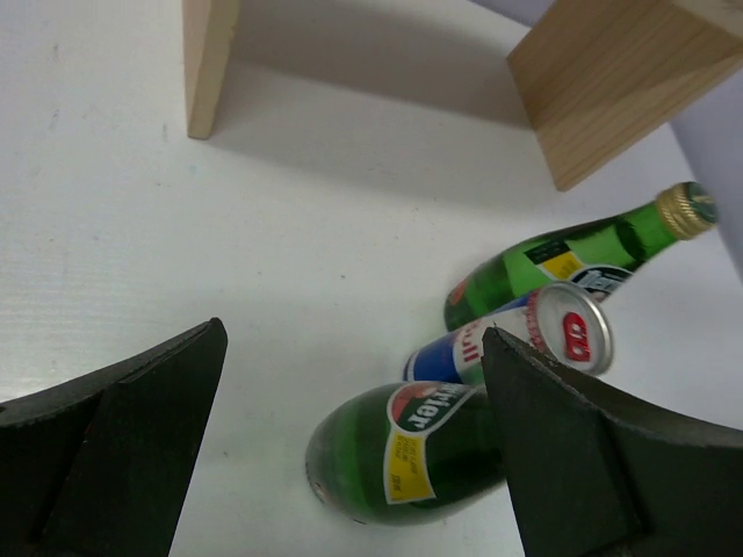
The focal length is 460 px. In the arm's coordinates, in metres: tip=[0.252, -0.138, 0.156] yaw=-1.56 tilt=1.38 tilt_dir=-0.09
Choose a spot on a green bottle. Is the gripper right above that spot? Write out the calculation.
Green bottle: pixel (597, 254)
Spot straight below the gripper: (247, 413)
Gap right in the picture ≈ 0.158 m
Gap up in the picture ≈ 0.081 m
Picture right, in the arm's axes = (cos(yaw), sin(yaw)) = (cos(-1.56), sin(-1.56)) = (0.011, -1.000)
Picture up, in the arm's axes = (-sin(yaw), cos(yaw)) = (1.000, 0.011)
Move = gap right · picture right + gap up · picture up = 0.158 · (0.011, -1.000) + 0.081 · (1.000, 0.011) = (0.083, -0.157) m
New position = tip + move = (0.252, -0.138) + (0.083, -0.157) = (0.335, -0.295) m
Length of the move = √(0.083² + (-0.157)²) = 0.178 m
Lined up (within 0.02 m)? 0.178 ≥ 0.02, so no
